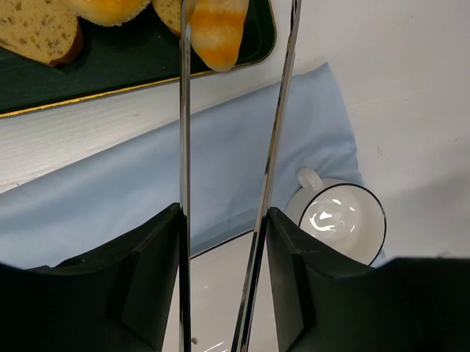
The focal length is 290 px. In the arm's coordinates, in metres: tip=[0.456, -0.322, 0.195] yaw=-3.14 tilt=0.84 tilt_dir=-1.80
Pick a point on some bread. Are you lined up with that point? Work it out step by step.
Bread: at (40, 29)
Going straight down, the gripper lands at: (192, 183)
Offset right in the image ≈ -0.132 m
Offset up in the image ≈ 0.136 m
Image right, in the arm's axes = (cos(yaw), sin(yaw)) = (cos(-3.14), sin(-3.14)) = (-1.000, -0.002)
Image up, in the arm's axes = (-sin(yaw), cos(yaw)) = (0.002, -1.000)
Move = offset right × image right + offset up × image up = -0.132 × (-1.000, -0.002) + 0.136 × (0.002, -1.000) = (0.132, -0.136) m
Target = tip + move = (0.456, -0.322) + (0.132, -0.136) = (0.588, -0.458) m
Length of the move = √(0.132² + (-0.136)²) = 0.190 m
Lined up (within 0.02 m)? 0.190 ≥ 0.02, so no
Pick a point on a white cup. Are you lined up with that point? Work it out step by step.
White cup: at (338, 212)
Going straight down, the gripper lands at: (192, 183)
Offset right in the image ≈ 0.170 m
Offset up in the image ≈ -0.035 m
Image right, in the arm's axes = (cos(yaw), sin(yaw)) = (cos(-3.14), sin(-3.14)) = (-1.000, -0.002)
Image up, in the arm's axes = (-sin(yaw), cos(yaw)) = (0.002, -1.000)
Move = offset right × image right + offset up × image up = 0.170 × (-1.000, -0.002) + (-0.035) × (0.002, -1.000) = (-0.170, 0.035) m
Target = tip + move = (0.456, -0.322) + (-0.170, 0.035) = (0.286, -0.287) m
Length of the move = √((-0.170)² + 0.035²) = 0.174 m
Lined up (within 0.02 m)? 0.174 ≥ 0.02, so no
